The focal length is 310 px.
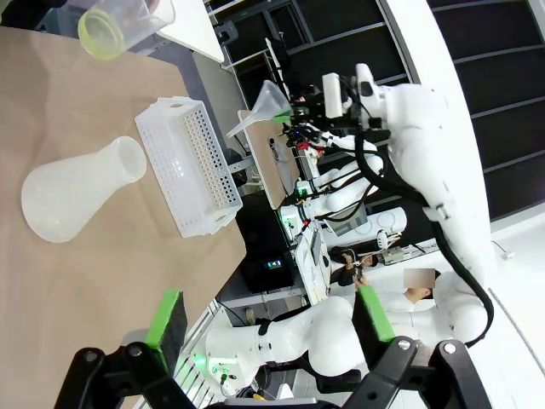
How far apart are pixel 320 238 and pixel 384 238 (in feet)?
2.05

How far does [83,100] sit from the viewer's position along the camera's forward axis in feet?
1.42

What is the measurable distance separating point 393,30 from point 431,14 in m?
0.68

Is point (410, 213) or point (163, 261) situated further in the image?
point (410, 213)

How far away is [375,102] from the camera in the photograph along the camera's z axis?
513 millimetres

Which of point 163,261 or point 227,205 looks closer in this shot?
point 163,261

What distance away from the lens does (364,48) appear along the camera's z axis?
419.8 cm

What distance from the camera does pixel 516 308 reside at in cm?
252.1

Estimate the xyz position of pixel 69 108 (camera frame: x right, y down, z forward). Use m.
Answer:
(-0.321, -0.161, 0.398)

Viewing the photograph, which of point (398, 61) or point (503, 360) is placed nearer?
point (503, 360)

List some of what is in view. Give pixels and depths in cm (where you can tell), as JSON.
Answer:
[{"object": "white perforated basket", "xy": [192, 170], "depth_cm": 73.7}, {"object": "frosted conical flask", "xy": [77, 192], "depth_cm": 27.9}, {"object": "translucent funnel", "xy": [262, 106], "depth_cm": 62.0}, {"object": "liquid", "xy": [103, 38]}]

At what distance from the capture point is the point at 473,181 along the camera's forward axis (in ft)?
13.29

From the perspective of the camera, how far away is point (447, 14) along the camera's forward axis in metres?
3.42

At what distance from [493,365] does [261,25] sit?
18.315 feet

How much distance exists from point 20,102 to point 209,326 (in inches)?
28.44

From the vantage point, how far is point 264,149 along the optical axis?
1872 mm

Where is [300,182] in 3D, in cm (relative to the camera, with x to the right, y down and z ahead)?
(24.5, -22.9, 256.4)

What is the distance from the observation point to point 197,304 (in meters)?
0.59
